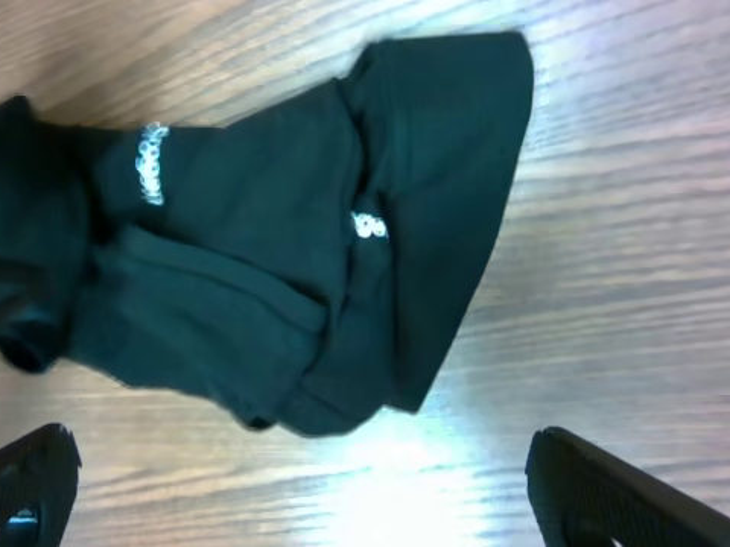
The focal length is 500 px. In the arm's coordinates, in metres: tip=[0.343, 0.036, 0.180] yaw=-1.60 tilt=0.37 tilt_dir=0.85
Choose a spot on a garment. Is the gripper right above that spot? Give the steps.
Garment: at (260, 249)
Going straight down, the gripper lands at: (392, 284)
Gap right in the picture ≈ -0.063 m
Gap up in the picture ≈ 0.015 m
Picture right, in the arm's axes = (cos(yaw), sin(yaw)) = (cos(-1.60), sin(-1.60)) = (-0.029, -1.000)
Picture up, in the arm's axes = (-sin(yaw), cos(yaw)) = (1.000, -0.029)
Move = gap right · picture right + gap up · picture up = -0.063 · (-0.029, -1.000) + 0.015 · (1.000, -0.029) = (0.017, 0.063) m
New position = tip + move = (0.343, 0.036) + (0.017, 0.063) = (0.360, 0.099) m
Distance to move = √(0.017² + 0.063²) = 0.065 m
Lined up (within 0.02 m)? 0.065 ≥ 0.02, so no
